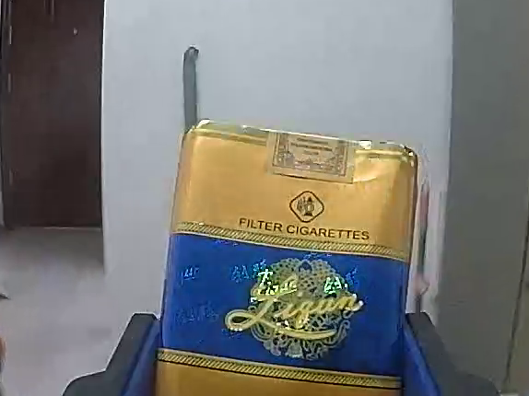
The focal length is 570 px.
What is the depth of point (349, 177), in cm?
11.8
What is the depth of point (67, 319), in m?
2.575
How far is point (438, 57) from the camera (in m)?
1.518
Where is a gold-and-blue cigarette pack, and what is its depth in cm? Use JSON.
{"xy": [277, 387], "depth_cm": 10.4}
